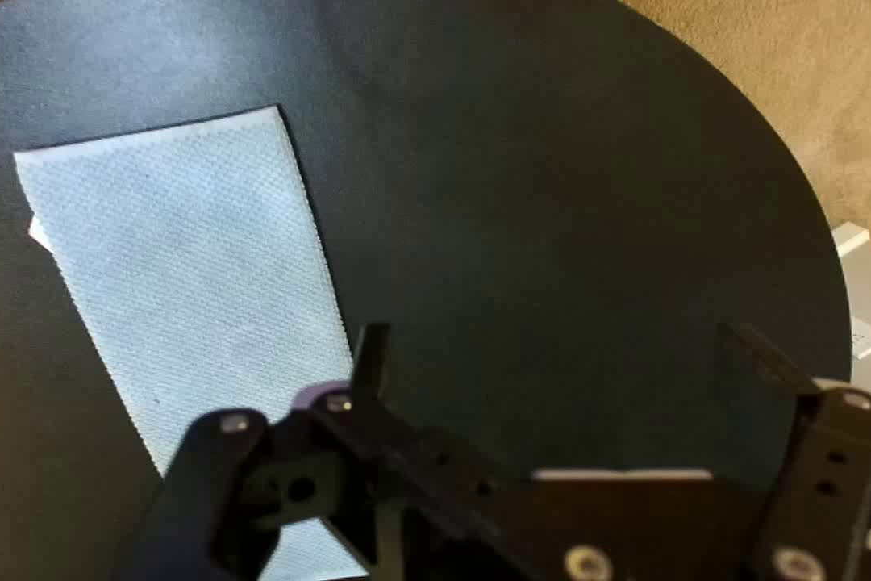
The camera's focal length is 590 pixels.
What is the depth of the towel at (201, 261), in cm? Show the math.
Physical size ≈ 17.6 cm
Opposite edges: (81, 316), (310, 212)
Apparent size = √((310 - 81)² + (316 - 212)²) = 252 px
Distance = focal length · physical size / apparent size = 590 · 17.6 / 252 = 41.2 cm
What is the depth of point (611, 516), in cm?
8.8
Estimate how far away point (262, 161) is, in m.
0.404
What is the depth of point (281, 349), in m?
0.461
